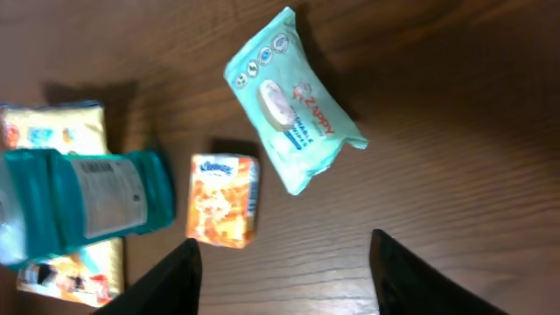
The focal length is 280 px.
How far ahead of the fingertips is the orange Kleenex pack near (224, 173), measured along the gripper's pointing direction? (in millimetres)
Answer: approximately 136 millimetres
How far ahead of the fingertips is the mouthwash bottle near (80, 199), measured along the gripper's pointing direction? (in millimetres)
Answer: approximately 87 millimetres
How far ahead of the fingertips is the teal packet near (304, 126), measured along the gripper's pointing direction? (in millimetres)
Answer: approximately 121 millimetres
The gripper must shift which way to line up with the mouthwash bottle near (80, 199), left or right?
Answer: left
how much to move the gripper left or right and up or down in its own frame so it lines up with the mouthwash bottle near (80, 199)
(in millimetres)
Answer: left 132 millimetres; down 34 millimetres
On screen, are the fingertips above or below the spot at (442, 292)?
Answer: above
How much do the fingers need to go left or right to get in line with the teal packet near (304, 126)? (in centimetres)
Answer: right 1.8 centimetres
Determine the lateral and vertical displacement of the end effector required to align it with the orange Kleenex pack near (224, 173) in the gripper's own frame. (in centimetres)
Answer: left 4.5 centimetres; down 4.0 centimetres
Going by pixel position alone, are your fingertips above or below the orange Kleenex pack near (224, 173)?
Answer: below
